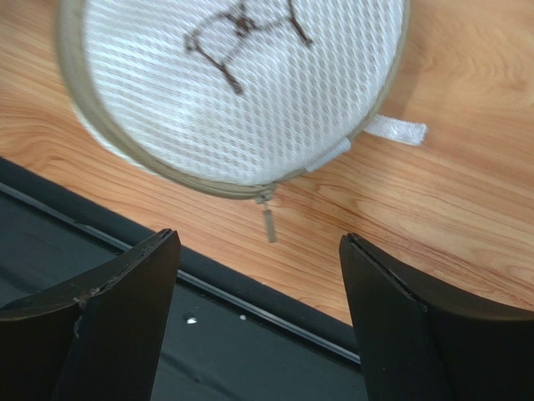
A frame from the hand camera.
Along the gripper's pointing direction, the bag at (233,83) lies ahead of the fingertips by 6.2 centimeters.
Projected onto the approach axis, the distance from the fingertips to the black base rail at (8,225) comes to 7.9 centimeters.
I need to move sideways to line up with the black base rail at (8,225), and the move is 19.6 centimeters left.
